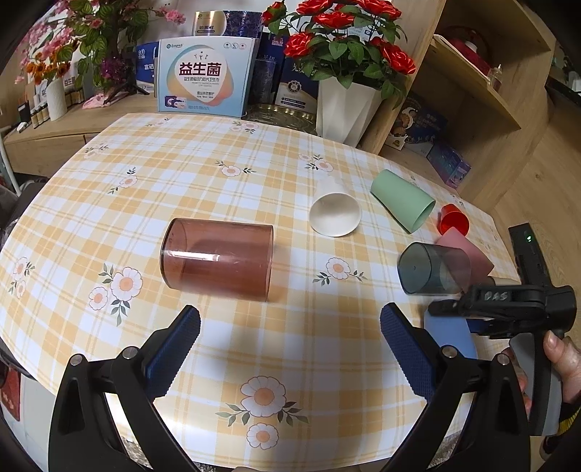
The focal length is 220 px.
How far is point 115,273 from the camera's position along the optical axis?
18.4cm

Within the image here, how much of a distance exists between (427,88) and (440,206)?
0.532 m

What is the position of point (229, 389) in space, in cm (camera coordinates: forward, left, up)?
(15.3, 5.0, -12.5)

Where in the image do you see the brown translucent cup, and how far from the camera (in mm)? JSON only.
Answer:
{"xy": [217, 259], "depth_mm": 166}

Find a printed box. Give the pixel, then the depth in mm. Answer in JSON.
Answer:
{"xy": [203, 72], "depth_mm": 429}

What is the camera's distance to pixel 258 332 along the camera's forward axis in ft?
0.633

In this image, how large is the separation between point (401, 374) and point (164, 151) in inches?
18.98

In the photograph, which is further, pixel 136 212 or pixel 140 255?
pixel 136 212

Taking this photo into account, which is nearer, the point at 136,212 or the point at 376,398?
the point at 376,398

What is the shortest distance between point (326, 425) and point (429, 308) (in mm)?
165

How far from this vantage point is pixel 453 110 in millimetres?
606

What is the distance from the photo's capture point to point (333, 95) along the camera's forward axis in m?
0.419

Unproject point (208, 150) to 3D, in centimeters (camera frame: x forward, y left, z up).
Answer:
(35.8, 14.2, 16.2)

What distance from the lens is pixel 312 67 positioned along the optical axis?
0.351 meters

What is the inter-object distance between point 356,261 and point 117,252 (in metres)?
0.291

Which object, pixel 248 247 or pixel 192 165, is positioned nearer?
pixel 248 247

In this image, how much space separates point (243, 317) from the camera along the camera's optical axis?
19.8 cm

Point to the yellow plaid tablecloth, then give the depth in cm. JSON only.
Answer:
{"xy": [225, 153], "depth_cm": 36.1}

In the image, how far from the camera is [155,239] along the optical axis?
224 millimetres

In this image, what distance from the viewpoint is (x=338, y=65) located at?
340 millimetres
